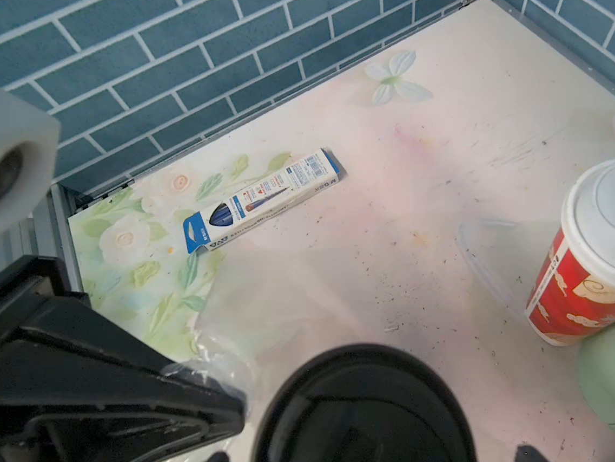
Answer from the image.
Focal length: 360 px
(1) Please tell me the depth of the surface at 473,392 as seen from the camera. Round it.
Solution: Its depth is about 33 centimeters.
(2) How far is the surface at 563,1 from where the picture was taken? Round it.
Solution: It's 51 centimeters away.
(3) What distance is the surface at 614,168 from the camera at? Round it.
Solution: It's roughly 21 centimeters from the lens.
(4) Between the surface at 563,1 and the surface at 184,402, how far is it? Round it.
Solution: About 67 centimeters apart.
(5) Depth of the surface at 153,364 from the viewer? Round it.
Solution: Roughly 14 centimeters.
